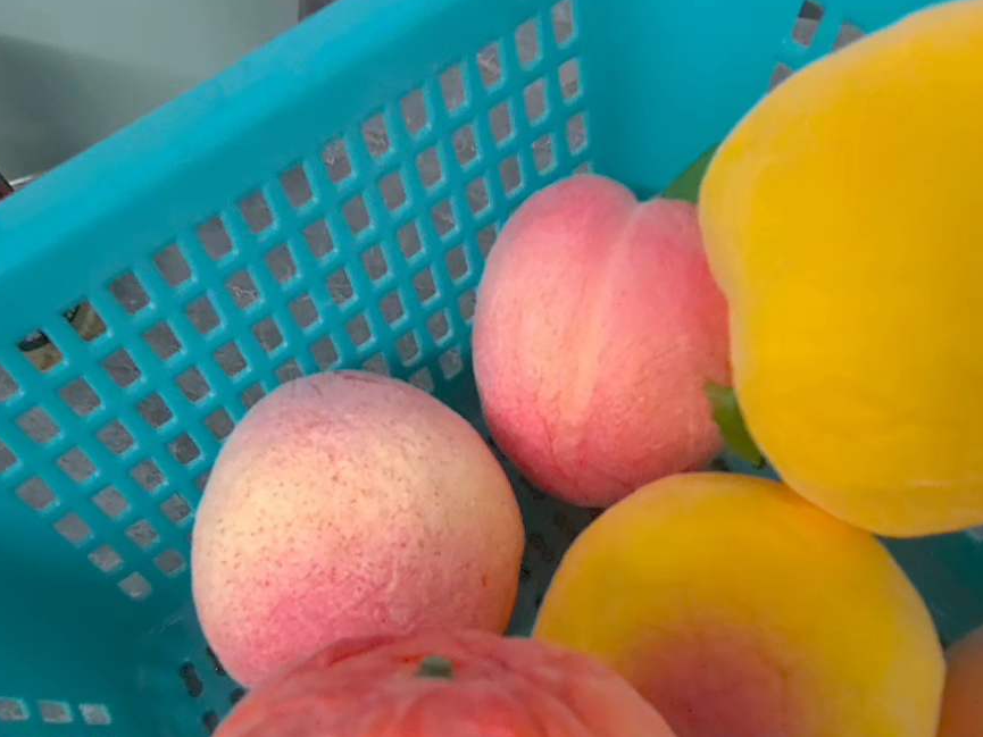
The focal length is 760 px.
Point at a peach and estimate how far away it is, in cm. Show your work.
Position in the image: (358, 519)
Endpoints: (191, 550), (507, 480)
Size in pixels = √((507 - 191)² + (550 - 480)²) = 324 px
Physical size ≈ 6.8 cm
Depth = focal length × physical size / size in pixels = 760 × 6.8 / 324 = 16.0 cm
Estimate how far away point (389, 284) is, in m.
0.198
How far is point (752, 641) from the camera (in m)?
0.124
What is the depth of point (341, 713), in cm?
7.2
